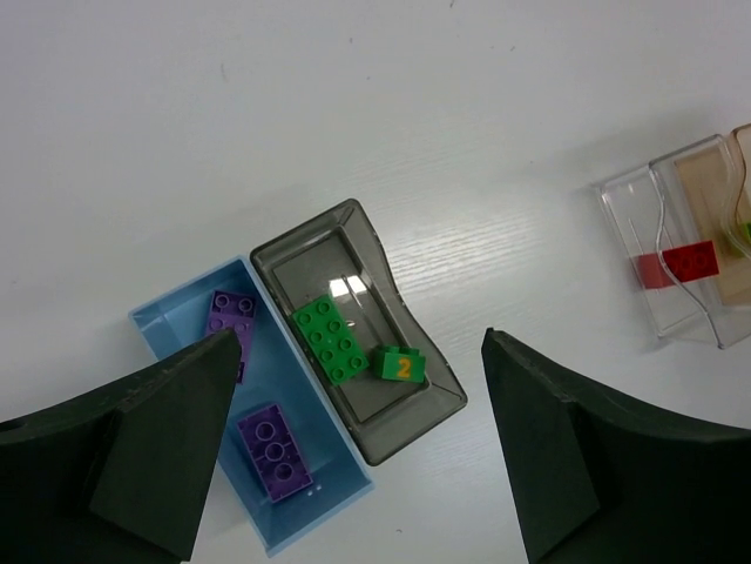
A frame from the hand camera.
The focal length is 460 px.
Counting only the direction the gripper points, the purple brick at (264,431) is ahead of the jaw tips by four centimetres.
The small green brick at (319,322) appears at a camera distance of thirty-four centimetres.
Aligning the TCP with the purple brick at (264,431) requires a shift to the left.
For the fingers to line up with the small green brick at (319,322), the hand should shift four centimetres to the left.
